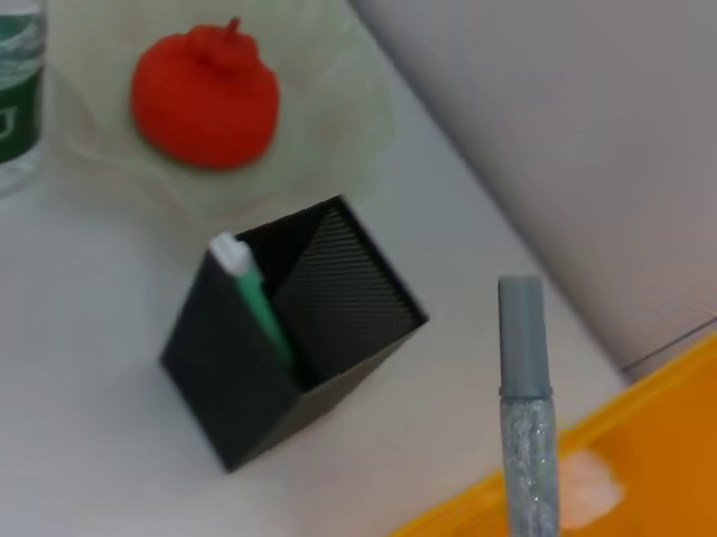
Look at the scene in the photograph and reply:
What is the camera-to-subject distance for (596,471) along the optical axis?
1.202 feet

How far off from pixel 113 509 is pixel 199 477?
0.133 feet

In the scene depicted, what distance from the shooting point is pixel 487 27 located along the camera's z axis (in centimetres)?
49.0

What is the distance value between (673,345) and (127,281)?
0.358 meters

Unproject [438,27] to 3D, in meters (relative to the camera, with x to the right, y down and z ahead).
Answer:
(0.056, -0.186, 0.523)

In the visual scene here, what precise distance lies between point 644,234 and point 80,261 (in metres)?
0.352

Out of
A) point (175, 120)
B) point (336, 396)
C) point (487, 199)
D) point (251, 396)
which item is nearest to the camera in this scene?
point (251, 396)

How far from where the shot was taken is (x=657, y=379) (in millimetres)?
322

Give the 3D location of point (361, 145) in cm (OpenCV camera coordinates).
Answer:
(-0.3, -8.0, 43.5)

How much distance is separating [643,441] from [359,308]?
0.190 metres

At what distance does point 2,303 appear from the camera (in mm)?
336

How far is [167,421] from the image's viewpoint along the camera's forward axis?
33.7 cm

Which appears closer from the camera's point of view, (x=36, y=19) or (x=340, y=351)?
(x=36, y=19)

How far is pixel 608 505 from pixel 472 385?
3.95 inches

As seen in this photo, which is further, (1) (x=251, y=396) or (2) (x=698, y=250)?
(2) (x=698, y=250)

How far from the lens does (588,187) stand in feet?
1.561

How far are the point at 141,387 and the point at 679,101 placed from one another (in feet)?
1.136

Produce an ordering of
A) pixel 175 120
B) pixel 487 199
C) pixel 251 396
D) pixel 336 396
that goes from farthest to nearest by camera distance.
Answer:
1. pixel 487 199
2. pixel 175 120
3. pixel 336 396
4. pixel 251 396

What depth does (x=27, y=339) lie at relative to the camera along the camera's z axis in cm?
33.1

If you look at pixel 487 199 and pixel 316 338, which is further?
pixel 487 199

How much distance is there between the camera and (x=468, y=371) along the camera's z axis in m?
0.426

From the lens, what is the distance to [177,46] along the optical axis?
0.387 m

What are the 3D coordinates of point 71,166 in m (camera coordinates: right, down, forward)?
(-0.168, -0.059, 0.390)
